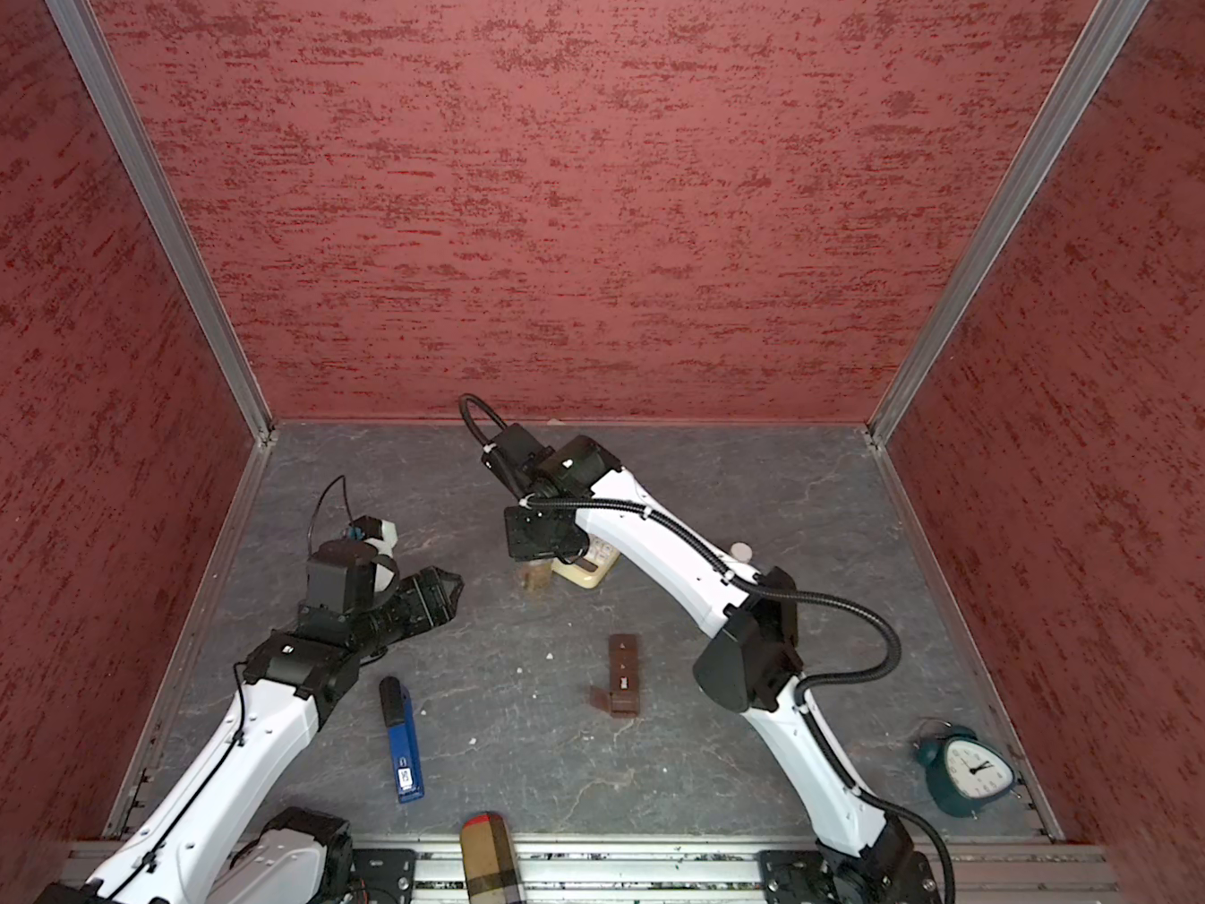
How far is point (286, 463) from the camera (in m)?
1.185
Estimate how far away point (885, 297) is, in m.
1.054
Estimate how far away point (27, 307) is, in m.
0.707
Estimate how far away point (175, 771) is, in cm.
84.8
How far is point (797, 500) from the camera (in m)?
1.132
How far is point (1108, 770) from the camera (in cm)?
77.6
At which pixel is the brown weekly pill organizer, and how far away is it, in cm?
(621, 697), 89.2 cm
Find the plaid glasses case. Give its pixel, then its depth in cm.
(497, 890), 72.5 cm
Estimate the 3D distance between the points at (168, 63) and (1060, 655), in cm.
136.0
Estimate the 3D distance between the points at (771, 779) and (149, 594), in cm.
89.6
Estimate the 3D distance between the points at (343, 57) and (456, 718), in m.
0.855
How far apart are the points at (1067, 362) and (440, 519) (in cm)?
91.8
